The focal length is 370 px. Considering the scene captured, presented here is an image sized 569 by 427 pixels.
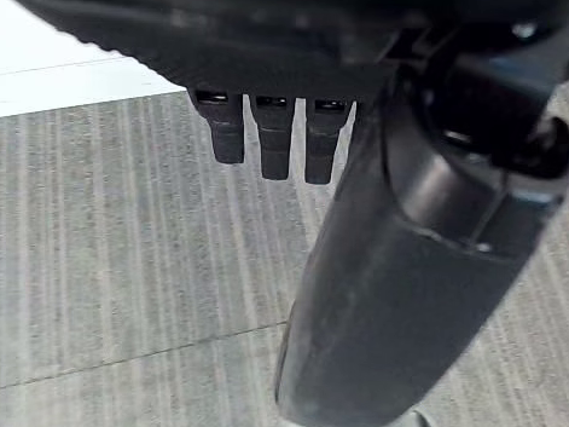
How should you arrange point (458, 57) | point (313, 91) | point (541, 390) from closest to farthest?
point (458, 57) < point (313, 91) < point (541, 390)

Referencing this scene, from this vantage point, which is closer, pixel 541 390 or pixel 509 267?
pixel 509 267

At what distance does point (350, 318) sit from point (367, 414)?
4.3cm

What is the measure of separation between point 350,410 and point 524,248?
0.223 ft

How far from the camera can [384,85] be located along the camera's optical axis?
6.2 centimetres

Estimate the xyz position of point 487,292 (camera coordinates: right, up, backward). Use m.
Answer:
(0.038, -0.015, -0.067)

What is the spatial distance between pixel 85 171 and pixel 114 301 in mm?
221

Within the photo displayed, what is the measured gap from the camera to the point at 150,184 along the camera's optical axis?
62.5 cm

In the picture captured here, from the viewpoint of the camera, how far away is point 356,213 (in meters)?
0.07

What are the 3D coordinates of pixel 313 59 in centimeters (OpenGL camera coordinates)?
(0.5, 2.6, -6.0)

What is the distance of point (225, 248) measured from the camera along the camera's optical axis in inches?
23.64

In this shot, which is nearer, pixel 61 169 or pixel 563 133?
pixel 563 133

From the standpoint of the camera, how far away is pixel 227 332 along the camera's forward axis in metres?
0.57

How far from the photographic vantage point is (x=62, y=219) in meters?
0.61

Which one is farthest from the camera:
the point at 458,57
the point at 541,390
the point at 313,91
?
the point at 541,390

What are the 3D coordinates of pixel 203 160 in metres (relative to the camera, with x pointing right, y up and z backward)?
(-0.139, 0.092, -0.638)

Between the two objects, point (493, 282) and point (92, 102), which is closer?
point (493, 282)

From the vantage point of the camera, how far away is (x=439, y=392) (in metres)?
0.56

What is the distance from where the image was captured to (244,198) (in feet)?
2.04

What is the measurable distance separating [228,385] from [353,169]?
0.56m

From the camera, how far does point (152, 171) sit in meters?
0.63

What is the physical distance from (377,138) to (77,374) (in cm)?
63.6

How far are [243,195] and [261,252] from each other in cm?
10.1
